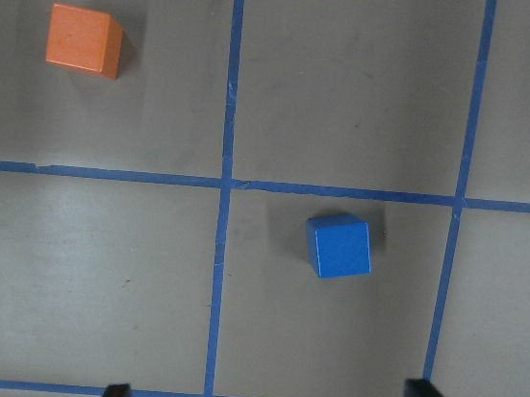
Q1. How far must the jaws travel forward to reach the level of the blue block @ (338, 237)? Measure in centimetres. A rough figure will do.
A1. 25 centimetres

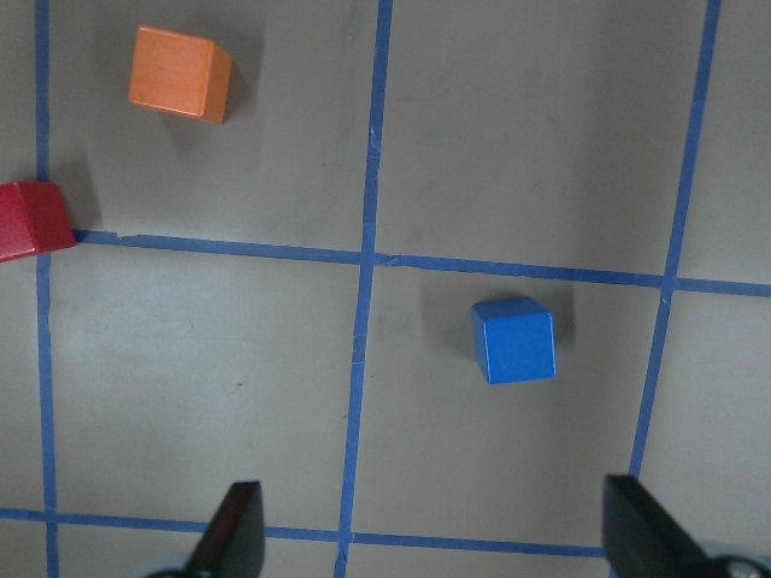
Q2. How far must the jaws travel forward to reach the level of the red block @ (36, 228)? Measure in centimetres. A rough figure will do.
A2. 22 centimetres

